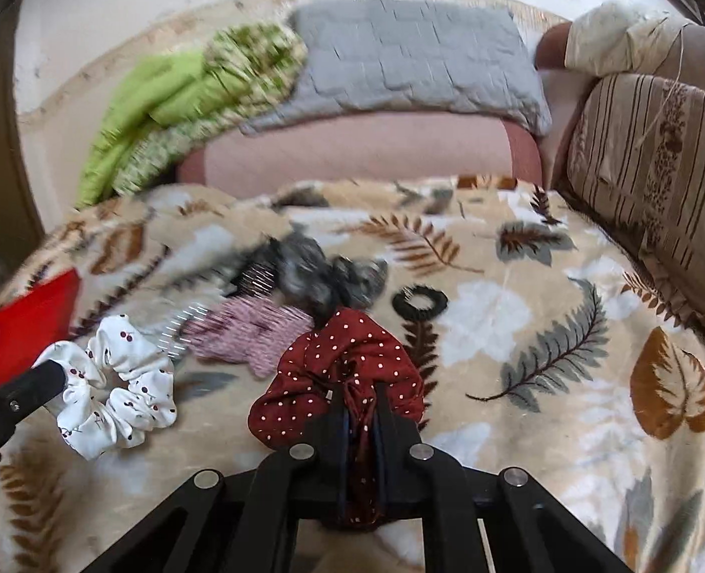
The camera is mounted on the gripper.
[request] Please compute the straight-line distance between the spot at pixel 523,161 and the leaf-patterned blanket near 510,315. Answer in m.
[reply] ~0.462m
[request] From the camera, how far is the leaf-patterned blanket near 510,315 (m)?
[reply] ~0.265m
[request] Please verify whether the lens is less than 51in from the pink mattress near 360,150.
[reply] Yes
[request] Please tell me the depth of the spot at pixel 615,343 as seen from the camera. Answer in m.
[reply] ~0.214m
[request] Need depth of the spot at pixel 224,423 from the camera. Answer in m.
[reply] ~0.182m
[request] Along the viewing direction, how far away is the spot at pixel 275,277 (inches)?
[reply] ~11.9in
